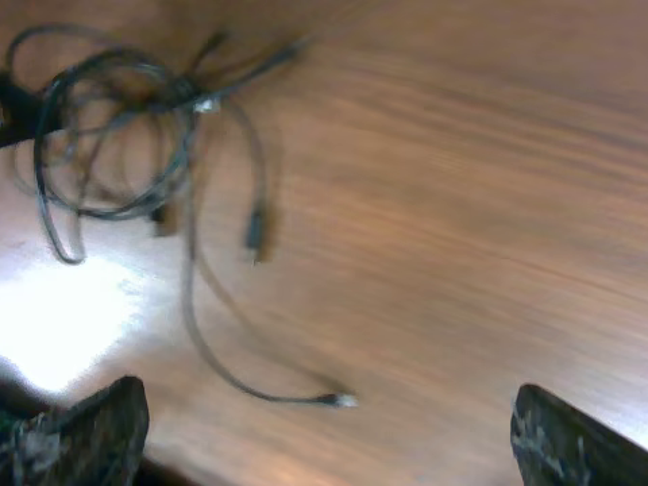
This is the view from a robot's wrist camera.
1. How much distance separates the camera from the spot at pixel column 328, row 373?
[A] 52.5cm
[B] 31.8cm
[B]
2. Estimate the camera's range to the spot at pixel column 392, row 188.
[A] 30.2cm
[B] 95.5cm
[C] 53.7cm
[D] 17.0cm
[A]
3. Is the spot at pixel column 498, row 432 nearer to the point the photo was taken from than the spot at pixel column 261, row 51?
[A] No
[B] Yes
[B]
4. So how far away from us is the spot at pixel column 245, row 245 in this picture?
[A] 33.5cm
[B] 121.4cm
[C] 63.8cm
[A]
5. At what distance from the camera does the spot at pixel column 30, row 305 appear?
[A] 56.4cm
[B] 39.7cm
[B]
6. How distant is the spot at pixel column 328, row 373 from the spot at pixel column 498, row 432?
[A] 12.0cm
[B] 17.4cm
[A]
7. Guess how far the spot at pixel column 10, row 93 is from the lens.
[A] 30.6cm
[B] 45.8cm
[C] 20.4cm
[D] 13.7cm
[A]
